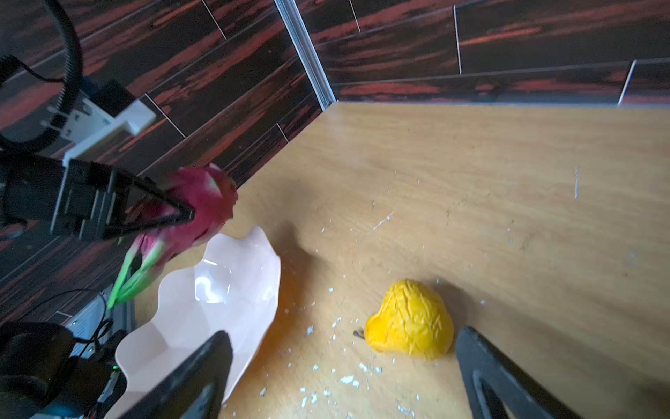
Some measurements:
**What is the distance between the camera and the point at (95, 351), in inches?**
Depth: 16.0 in.

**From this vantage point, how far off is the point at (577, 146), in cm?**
Looks like 30.6 cm.

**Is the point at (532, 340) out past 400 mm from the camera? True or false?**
False.

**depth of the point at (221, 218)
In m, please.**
0.287 m from the camera.

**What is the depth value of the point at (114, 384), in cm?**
I'd say 35.1 cm.

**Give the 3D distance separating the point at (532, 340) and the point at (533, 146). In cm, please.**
About 25.7 cm, straight-line.

